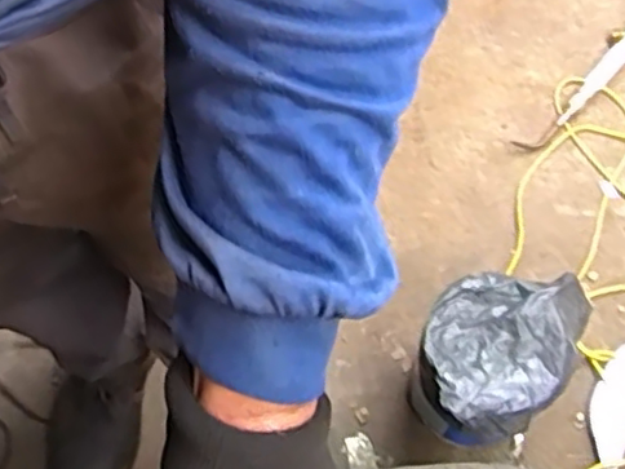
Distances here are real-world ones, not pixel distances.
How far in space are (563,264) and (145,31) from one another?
3.081 ft

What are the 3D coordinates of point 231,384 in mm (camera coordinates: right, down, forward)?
(-30, 54, 290)

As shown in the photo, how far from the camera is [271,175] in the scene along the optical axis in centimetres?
27.1

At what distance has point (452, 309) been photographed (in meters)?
0.984

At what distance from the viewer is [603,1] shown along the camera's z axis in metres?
1.473

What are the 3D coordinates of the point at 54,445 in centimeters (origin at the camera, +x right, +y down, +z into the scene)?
(-35.8, 28.8, 109.3)

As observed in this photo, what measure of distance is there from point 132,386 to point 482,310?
46.6cm

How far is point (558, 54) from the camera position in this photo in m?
1.417

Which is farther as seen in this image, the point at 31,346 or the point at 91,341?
the point at 31,346

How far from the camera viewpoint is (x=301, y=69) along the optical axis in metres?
0.261

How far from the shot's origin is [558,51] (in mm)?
1422

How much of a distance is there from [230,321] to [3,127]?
0.229 meters

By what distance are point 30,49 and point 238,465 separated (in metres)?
0.259

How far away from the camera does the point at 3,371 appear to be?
114.8 centimetres

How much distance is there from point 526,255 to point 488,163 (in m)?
0.171

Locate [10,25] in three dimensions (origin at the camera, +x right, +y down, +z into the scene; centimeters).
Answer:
(-15.8, -10.9, 39.4)

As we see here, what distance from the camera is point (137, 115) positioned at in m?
0.475

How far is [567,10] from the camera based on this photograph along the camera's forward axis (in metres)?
1.463

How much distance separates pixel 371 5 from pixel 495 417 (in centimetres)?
75.4
